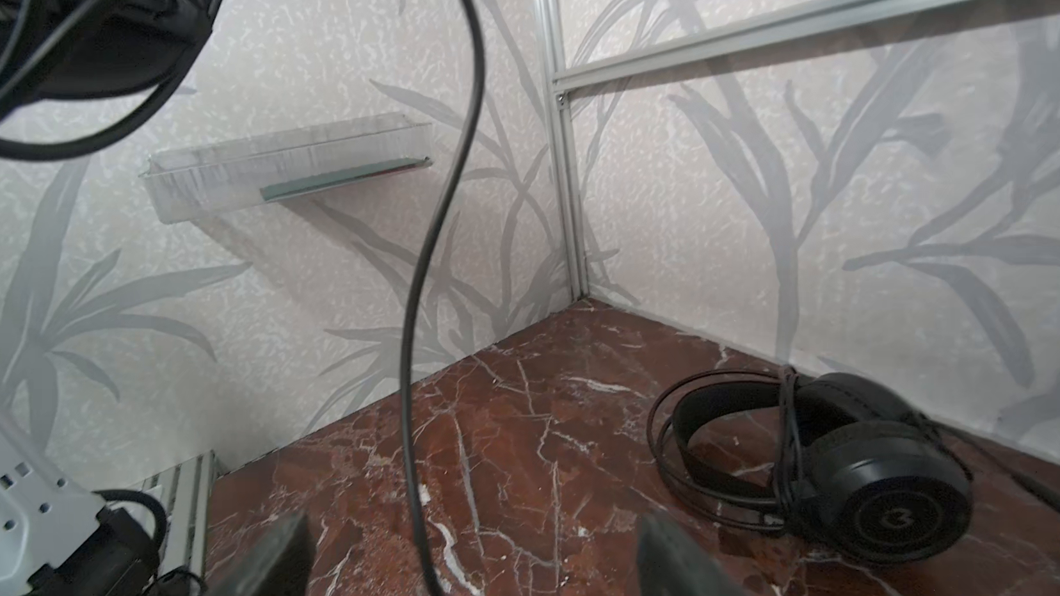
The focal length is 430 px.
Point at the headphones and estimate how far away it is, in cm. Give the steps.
Position in the image: (869, 483)
Endpoints: (839, 552), (884, 386)
Apparent span = √((884 − 839)² + (552 − 386)²) = 172 px
Real span ≈ 13.3 cm
Depth = focal length × real span / apparent span = 430 × 13.3 / 172 = 33.2 cm
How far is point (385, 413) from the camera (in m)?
0.663
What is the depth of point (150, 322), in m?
0.606
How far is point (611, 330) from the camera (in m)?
0.737
